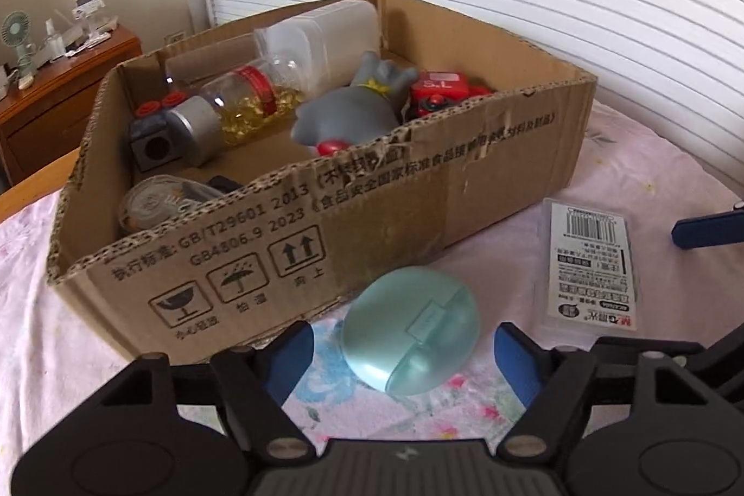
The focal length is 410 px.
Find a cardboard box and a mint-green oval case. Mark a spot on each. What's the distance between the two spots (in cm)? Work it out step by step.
Cardboard box: at (388, 216), depth ≈ 15.9 cm
Mint-green oval case: at (411, 329), depth ≈ 14.5 cm
Gap in the image plane ≈ 4.3 cm
Depth gap = 15.9 - 14.5 = 1.4 cm
Distance = √(gap in the image plane² + depth gap²) = √(4.3² + 1.4²) = 4.5 cm
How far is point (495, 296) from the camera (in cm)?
18.4
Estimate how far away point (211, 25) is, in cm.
117.0
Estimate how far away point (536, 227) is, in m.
0.216
